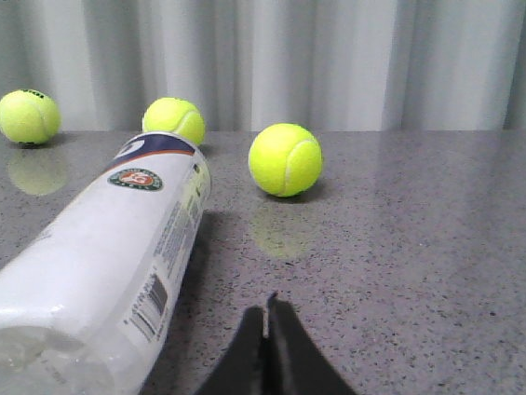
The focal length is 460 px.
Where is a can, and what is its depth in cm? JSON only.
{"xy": [106, 280], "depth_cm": 17.9}
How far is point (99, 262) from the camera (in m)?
0.185
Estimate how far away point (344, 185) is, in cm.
46.3
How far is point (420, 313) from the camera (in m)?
0.267
